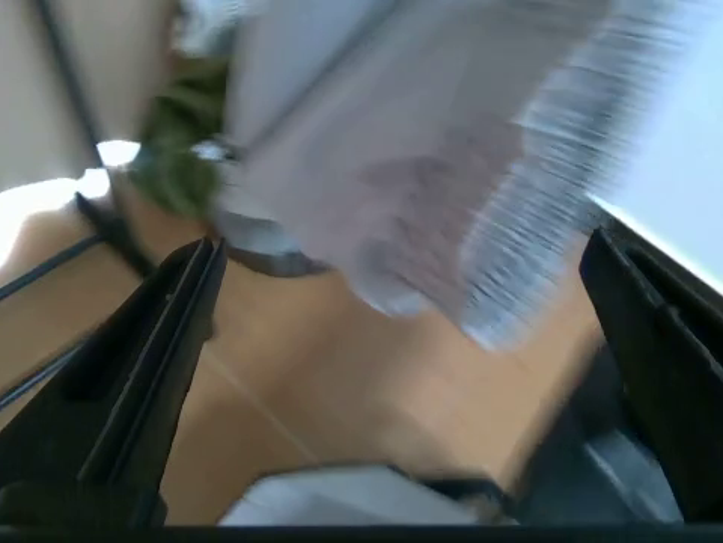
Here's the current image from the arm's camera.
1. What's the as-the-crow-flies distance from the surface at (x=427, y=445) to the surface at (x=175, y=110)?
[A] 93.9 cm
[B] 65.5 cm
[B]
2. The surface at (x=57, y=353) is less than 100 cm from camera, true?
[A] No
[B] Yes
[B]
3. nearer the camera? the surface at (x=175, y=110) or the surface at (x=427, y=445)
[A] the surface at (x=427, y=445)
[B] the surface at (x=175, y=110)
[B]
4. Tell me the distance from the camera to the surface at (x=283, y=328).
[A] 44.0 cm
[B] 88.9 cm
[B]
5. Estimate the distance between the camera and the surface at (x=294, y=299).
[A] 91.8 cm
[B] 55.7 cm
[A]
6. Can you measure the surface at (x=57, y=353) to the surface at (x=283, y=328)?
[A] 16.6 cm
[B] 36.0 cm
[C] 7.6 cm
[B]
